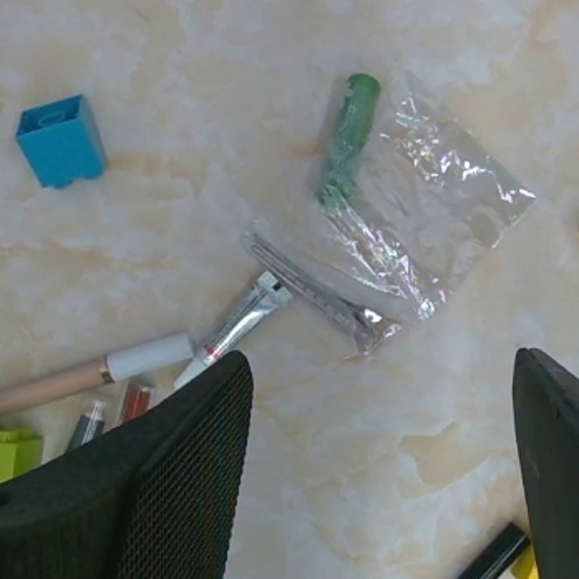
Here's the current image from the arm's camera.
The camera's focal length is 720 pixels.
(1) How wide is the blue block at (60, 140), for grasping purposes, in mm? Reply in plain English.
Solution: The blue block at (60, 140) is approximately 34 mm in width.
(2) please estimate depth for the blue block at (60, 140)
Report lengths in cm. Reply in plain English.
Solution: The depth of the blue block at (60, 140) is 33.8 cm.
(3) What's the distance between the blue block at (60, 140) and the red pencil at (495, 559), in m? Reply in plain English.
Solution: In the real scene, the blue block at (60, 140) and the red pencil at (495, 559) are separated by 0.285 m, point to point.
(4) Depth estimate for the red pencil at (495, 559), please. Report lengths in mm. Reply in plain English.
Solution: The depth of the red pencil at (495, 559) is 337 mm.
